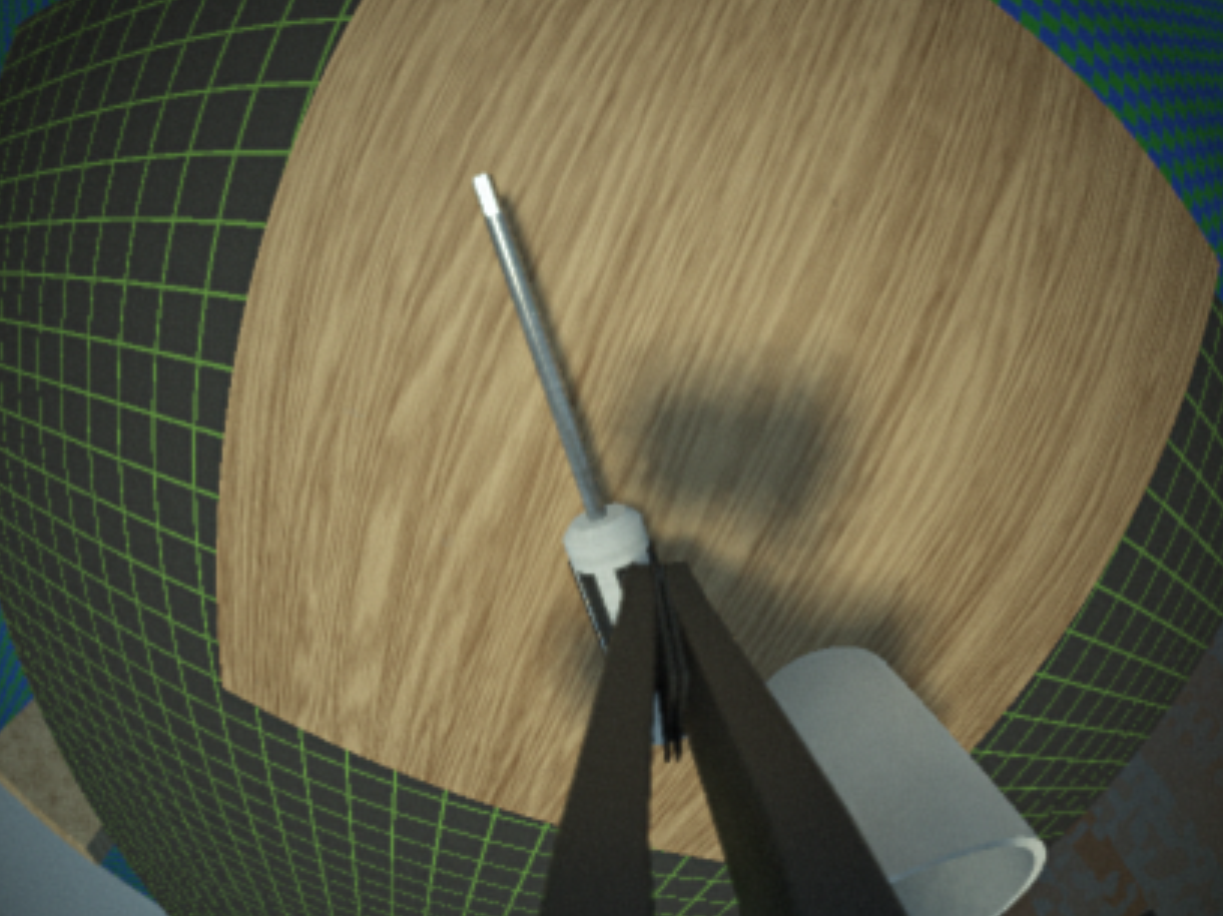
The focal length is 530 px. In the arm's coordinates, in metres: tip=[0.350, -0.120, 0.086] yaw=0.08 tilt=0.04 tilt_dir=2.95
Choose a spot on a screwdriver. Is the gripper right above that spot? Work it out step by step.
Screwdriver: at (599, 530)
Going straight down, the gripper lands at: (652, 565)
Error right in the picture: about -0.012 m
Error up in the picture: about 0.011 m
Picture right, in the arm's axes = (cos(yaw), sin(yaw)) = (cos(0.08), sin(0.08)) = (0.997, 0.080)
Picture up, in the arm's axes = (-sin(yaw), cos(yaw)) = (-0.080, 0.997)
Move = error right * picture right + error up * picture up = -0.012 * (0.997, 0.080) + 0.011 * (-0.080, 0.997) = (-0.013, 0.010) m
Target = tip + move = (0.350, -0.120) + (-0.013, 0.010) = (0.337, -0.110) m
Distance to move = sqrt((-0.013)^2 + 0.010^2) = 0.016 m
Lined up (within 0.02 m)? 0.016 < 0.02, so yes
